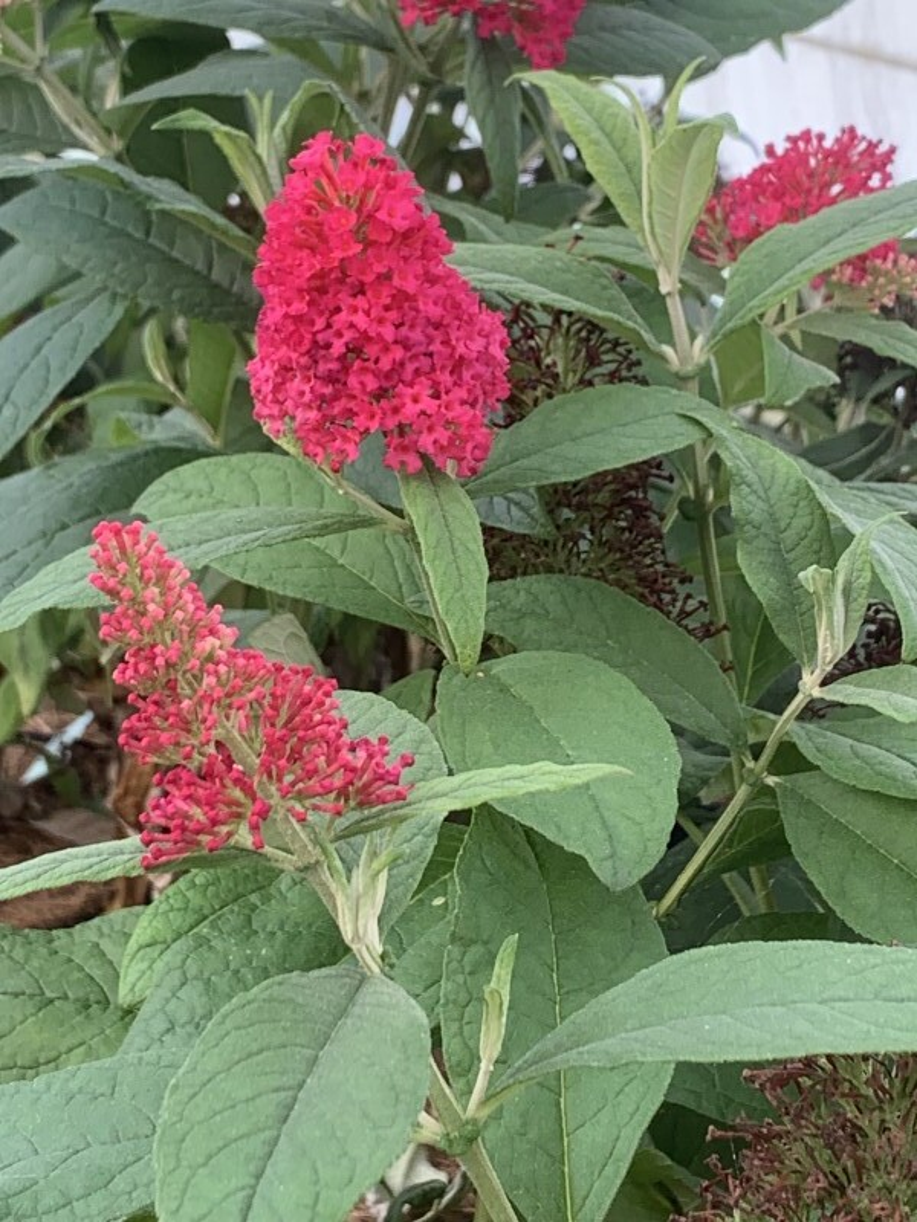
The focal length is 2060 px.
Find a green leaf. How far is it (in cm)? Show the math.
Position in the image: (300, 564)
Opposite edges: (171, 472), (428, 622)
Size in pixels = √((428 - 171)² + (622 - 472)²) = 298 px
Physical size ≈ 9.8 cm
Depth = focal length · physical size / size in pixels = 2060 · 9.8 / 298 = 67.7 cm
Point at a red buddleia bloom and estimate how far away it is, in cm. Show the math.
Position in the image: (369, 318)
Opposite edges: (311, 141), (417, 468)
Size in pixels = √((417 - 311)² + (468 - 141)²) = 344 px
Physical size ≈ 9.9 cm
Depth = focal length · physical size / size in pixels = 2060 · 9.9 / 344 = 59.3 cm
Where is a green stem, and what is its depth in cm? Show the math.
Position in the image: (738, 798)
Opposite edges: (659, 917), (818, 675)
Size in pixels = √((818 - 659)² + (917 - 675)²) = 290 px
Physical size ≈ 8.9 cm
Depth = focal length · physical size / size in pixels = 2060 · 8.9 / 290 = 63.2 cm
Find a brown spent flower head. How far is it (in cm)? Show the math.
Position in the image: (601, 500)
Opposite edges: (534, 307), (693, 634)
Size in pixels = √((693 - 534)² + (634 - 307)²) = 364 px
Physical size ≈ 12.6 cm
Depth = focal length · physical size / size in pixels = 2060 · 12.6 / 364 = 71.3 cm
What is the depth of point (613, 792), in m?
0.561
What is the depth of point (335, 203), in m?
0.586
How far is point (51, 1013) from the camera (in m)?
0.648
